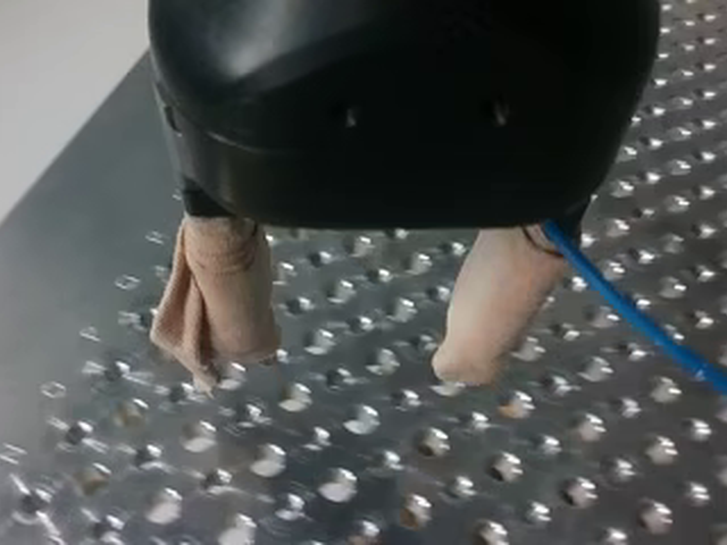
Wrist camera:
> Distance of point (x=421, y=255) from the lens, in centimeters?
23.1 cm
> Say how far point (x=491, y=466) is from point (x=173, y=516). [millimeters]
85 mm
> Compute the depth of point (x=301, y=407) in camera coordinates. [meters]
0.193 m
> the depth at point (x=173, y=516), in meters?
0.171 m
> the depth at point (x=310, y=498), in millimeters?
178 mm
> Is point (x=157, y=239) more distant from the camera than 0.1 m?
Yes
